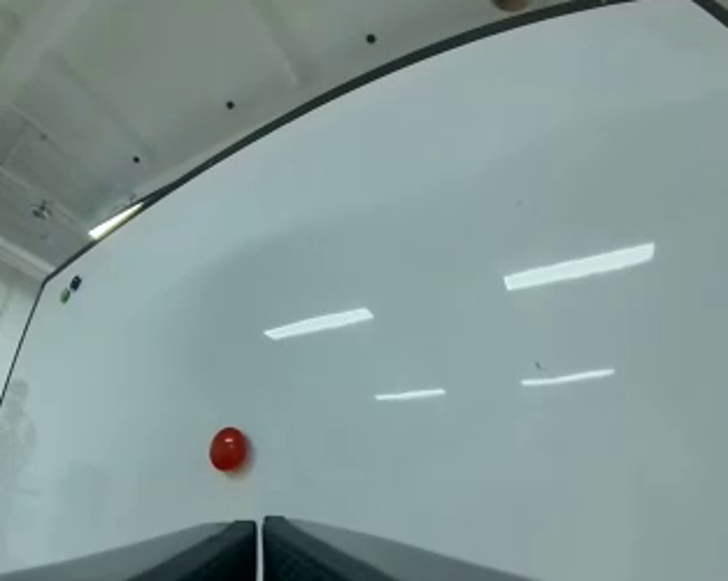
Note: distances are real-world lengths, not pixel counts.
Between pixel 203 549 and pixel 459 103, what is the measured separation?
1.073ft

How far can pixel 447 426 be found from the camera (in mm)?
172

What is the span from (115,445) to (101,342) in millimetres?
161

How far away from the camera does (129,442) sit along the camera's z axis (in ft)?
0.816

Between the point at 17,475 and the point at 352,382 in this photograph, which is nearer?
the point at 352,382

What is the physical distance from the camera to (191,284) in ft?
1.039

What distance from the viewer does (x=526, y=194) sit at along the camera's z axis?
0.721ft

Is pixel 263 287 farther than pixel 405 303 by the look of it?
Yes

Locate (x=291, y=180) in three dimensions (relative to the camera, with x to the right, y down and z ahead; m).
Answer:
(-0.064, -0.105, 0.325)

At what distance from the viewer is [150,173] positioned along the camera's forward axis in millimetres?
2681

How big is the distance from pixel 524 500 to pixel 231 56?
8.825 ft

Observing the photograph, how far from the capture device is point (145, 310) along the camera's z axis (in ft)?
1.106

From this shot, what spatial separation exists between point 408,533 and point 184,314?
262mm

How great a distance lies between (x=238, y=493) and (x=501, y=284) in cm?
20.0

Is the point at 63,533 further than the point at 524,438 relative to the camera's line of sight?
Yes

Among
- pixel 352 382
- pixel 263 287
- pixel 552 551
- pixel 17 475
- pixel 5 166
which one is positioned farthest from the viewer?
pixel 5 166

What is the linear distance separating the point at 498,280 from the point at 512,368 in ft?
0.164

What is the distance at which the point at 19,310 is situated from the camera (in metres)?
2.158

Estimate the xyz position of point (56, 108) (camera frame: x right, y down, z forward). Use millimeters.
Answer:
(-2247, -1577, 1967)

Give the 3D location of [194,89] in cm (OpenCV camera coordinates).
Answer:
(-110.7, -149.0, 218.9)

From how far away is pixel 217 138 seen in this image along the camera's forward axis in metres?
2.547

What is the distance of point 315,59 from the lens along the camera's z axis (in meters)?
2.174

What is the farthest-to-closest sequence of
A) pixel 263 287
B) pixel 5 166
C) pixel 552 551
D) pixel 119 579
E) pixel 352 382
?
pixel 5 166 > pixel 263 287 > pixel 352 382 > pixel 552 551 > pixel 119 579
